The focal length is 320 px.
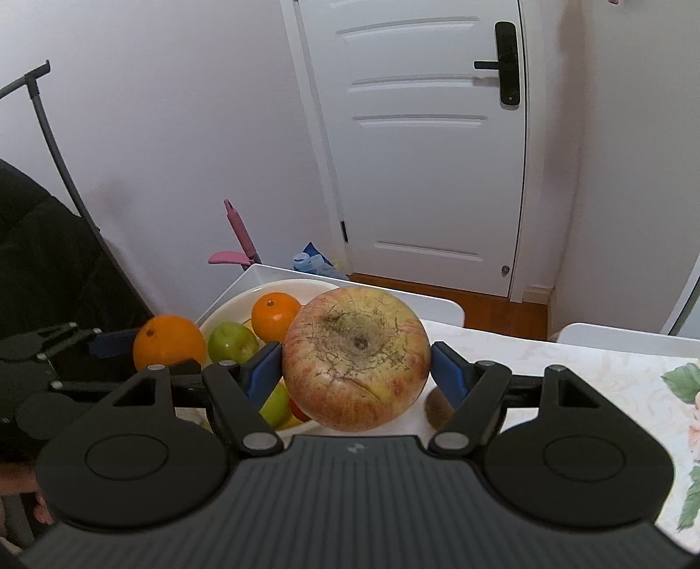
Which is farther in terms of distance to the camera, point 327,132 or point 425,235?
point 425,235

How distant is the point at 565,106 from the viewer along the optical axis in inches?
30.44

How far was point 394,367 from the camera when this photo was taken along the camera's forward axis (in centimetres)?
11.5

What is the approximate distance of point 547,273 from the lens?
3.872 feet

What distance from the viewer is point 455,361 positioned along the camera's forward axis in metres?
0.110

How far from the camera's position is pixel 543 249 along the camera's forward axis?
3.698ft

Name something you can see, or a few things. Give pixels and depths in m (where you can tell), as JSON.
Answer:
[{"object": "russeted apple", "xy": [355, 357], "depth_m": 0.115}, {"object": "table", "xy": [590, 376]}]

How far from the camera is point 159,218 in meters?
0.726

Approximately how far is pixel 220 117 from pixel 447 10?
2.559 ft

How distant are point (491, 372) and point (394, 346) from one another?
0.041m

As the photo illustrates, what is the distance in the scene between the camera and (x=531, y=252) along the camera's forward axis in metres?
1.158

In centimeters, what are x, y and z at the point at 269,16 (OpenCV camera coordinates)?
(-30.3, -90.5, 88.4)

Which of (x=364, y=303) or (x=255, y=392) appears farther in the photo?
(x=364, y=303)

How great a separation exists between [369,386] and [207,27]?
1.042 meters

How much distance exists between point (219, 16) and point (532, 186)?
117.6 centimetres

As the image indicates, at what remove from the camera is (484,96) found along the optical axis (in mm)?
888

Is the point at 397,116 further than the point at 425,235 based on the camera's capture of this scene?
No

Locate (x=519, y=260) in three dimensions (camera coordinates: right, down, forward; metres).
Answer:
(0.669, -0.035, 1.203)
